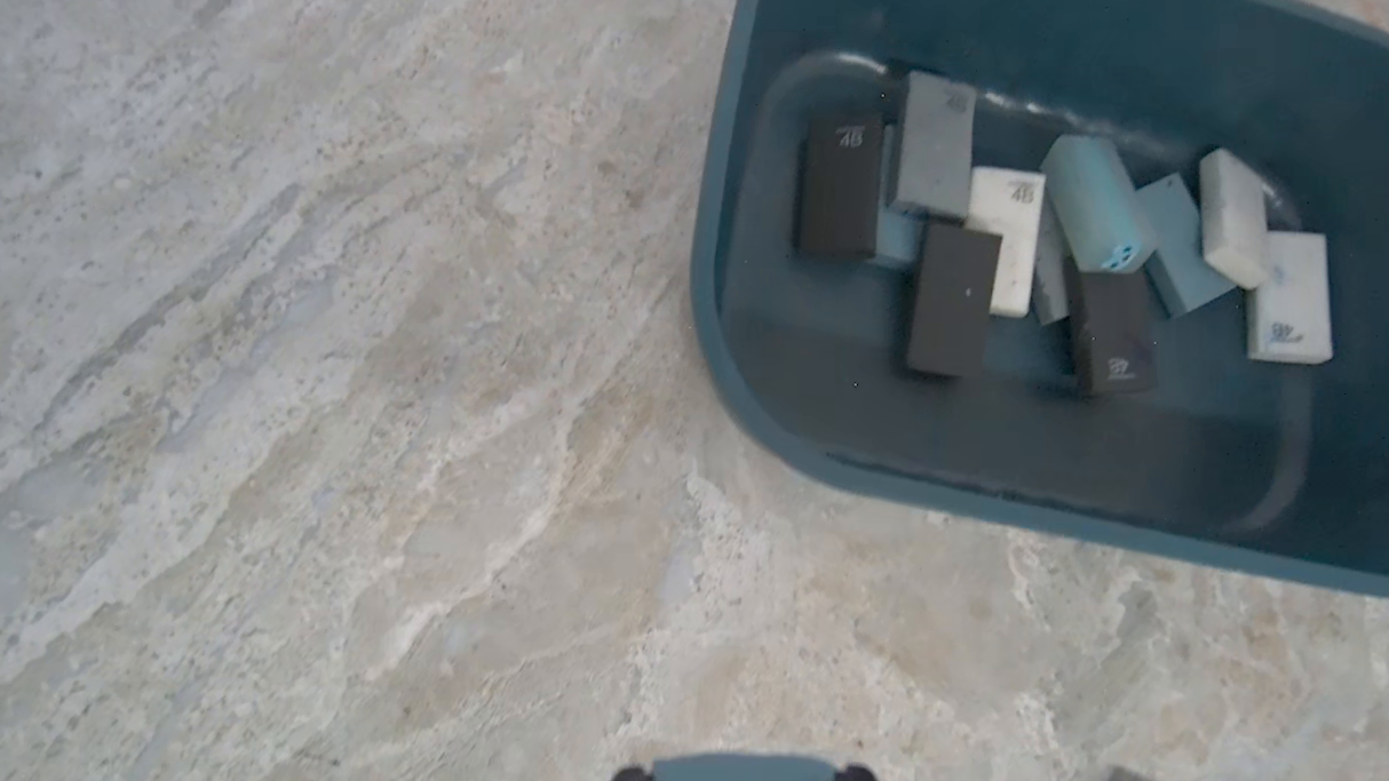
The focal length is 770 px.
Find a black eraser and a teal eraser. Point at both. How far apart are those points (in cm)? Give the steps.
Black eraser: pixel (957, 271), depth ≈ 24.7 cm
Teal eraser: pixel (1086, 175), depth ≈ 25.4 cm
Difference in the image plane ≈ 5.4 cm
Depth difference = 25.4 - 24.7 = 0.7 cm
Straight-line distance = √(difference in the image plane² + depth difference²) = √(5.4² + 0.7²) = 5.4 cm
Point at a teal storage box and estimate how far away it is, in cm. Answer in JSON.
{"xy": [1338, 476], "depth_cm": 26.4}
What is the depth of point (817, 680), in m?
0.239
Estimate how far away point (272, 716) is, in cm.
21.1
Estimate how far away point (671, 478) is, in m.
0.242
